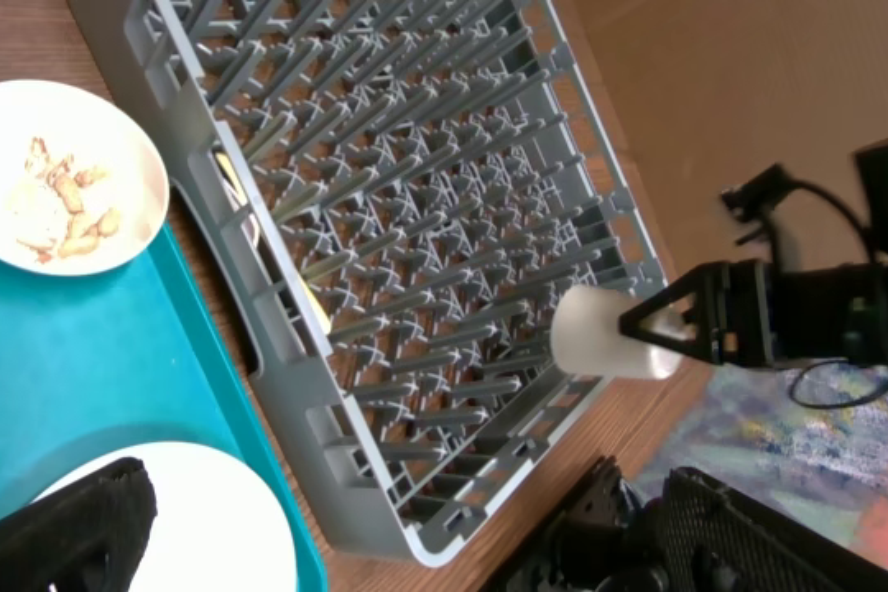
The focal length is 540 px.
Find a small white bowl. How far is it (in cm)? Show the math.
Position in the image: (13, 112)
Endpoints: (10, 262), (85, 92)
Size in the image = sqrt((85 - 10)^2 + (262 - 92)^2) = 186 px
Actual size: about 11.4 cm
Distance from the camera = focal length * actual size / size in the image = 540 * 11.4 / 186 = 33.1 cm
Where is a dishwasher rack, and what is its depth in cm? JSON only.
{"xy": [430, 180], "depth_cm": 56.2}
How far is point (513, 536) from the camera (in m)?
0.543
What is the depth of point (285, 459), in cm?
40.9
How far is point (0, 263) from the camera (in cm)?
32.2
